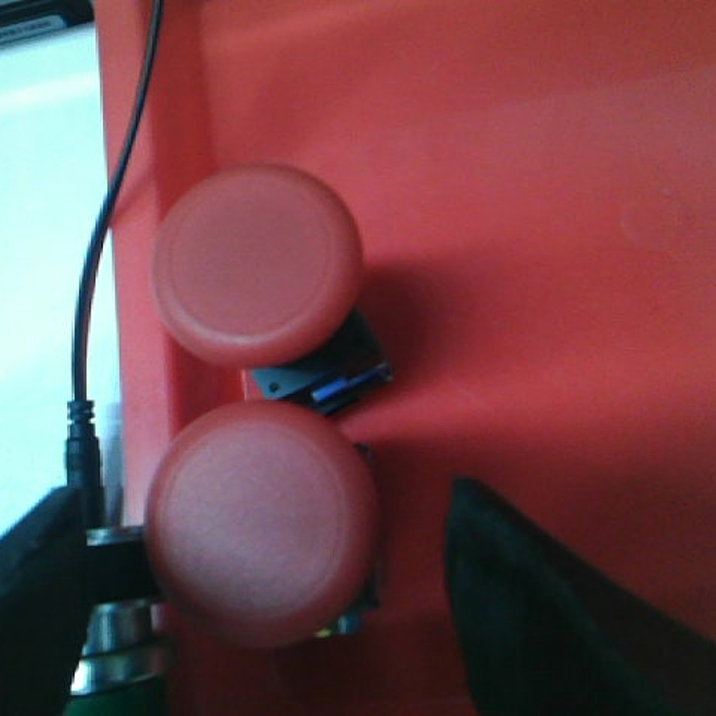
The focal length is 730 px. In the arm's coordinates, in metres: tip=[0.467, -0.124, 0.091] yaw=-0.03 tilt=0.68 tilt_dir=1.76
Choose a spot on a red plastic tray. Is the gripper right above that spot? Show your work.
Red plastic tray: pixel (531, 160)
Where the gripper would land: (279, 542)
Error right in the picture ~ 0.061 m
Error up in the picture ~ 0.103 m
Picture right, in the arm's axes = (cos(yaw), sin(yaw)) = (cos(-0.03), sin(-0.03)) = (1.000, -0.030)
Picture up, in the arm's axes = (-sin(yaw), cos(yaw)) = (0.030, 1.000)
Move = error right * picture right + error up * picture up = 0.061 * (1.000, -0.030) + 0.103 * (0.030, 1.000) = (0.064, 0.101) m
Target = tip + move = (0.467, -0.124) + (0.064, 0.101) = (0.531, -0.023) m
Length of the move = sqrt(0.064**2 + 0.101**2) = 0.120 m
Lined up (within 0.02 m)? 0.120 >= 0.02, so no
